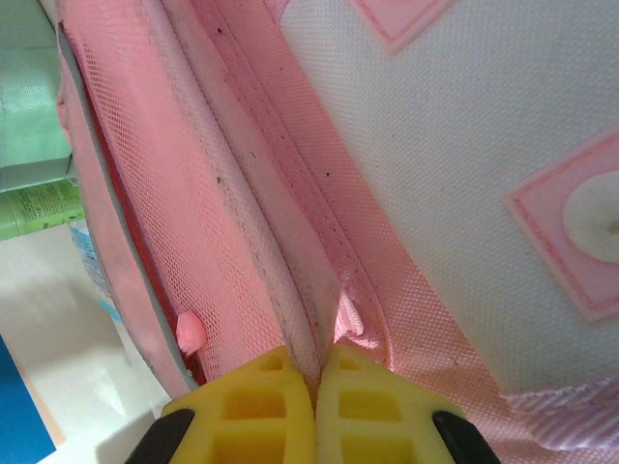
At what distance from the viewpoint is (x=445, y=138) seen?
8.0 centimetres

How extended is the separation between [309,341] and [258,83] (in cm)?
7.8

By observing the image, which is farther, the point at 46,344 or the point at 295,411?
the point at 46,344

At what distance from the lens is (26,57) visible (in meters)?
0.357

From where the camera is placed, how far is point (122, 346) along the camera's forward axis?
0.659 m

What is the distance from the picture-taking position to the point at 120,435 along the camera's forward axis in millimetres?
644

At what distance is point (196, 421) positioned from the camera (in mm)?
60

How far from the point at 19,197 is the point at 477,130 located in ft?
1.561

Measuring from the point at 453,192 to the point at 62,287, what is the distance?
68.1 centimetres

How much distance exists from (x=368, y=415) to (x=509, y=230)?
0.047 m

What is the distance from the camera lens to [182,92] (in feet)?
0.310

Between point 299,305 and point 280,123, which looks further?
point 280,123

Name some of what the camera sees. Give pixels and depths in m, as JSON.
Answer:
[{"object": "student bag", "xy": [291, 291], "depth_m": 0.079}]

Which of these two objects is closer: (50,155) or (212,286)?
(212,286)

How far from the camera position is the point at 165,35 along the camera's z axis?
3.89 inches

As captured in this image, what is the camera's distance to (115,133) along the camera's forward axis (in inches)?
4.93

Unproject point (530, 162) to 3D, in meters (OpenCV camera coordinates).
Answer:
(0.042, -0.013, 0.072)

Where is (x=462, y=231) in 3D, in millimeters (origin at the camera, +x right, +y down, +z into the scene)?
(35, 0, 85)
